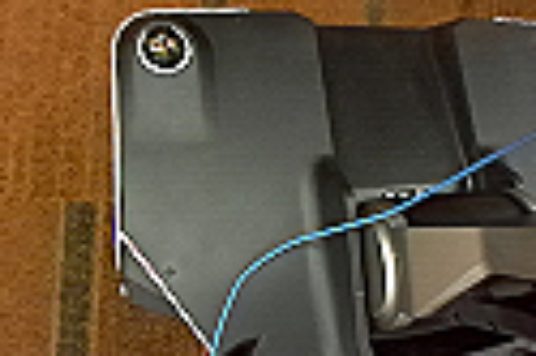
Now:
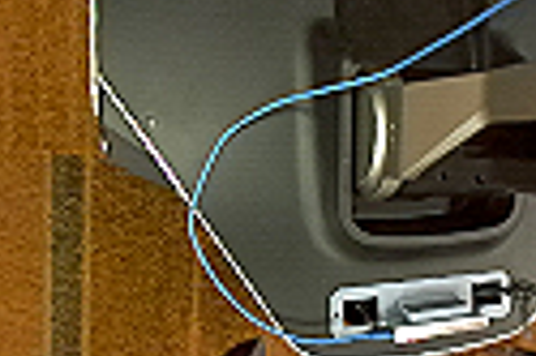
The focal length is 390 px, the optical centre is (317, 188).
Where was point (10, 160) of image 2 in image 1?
[27, 209]
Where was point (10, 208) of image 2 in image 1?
[23, 256]
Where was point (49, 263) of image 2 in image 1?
[57, 312]
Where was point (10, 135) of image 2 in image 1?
[28, 185]
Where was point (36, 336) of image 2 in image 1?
out of view
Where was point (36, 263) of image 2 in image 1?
[44, 313]
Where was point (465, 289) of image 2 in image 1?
hidden
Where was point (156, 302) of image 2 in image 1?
[164, 351]
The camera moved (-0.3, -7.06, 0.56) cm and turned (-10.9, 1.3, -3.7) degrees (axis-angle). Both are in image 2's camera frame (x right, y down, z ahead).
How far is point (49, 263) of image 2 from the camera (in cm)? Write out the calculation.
Same point in image 1: (57, 312)
Lens distortion: small
Corrected for the turn = (57, 312) rotated by (10.9, -1.3, 3.7) degrees = (49, 219)
Shift in y = 219 - 263 = -44 px
Pixels from centre = 219 - 188 = 31 px
Depth = (focal length · move down - pixels from centre · move ahead) / shift = (390 · (-7.06) - 31 · 0.56) / (-44) = (-2753.4 - 17.36) / (-44) = -2770.76 / (-44) = 63.0 cm
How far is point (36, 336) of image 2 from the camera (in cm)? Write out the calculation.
Same point in image 1: out of view, so can't triangulate
Depth ≈ 64.6 cm
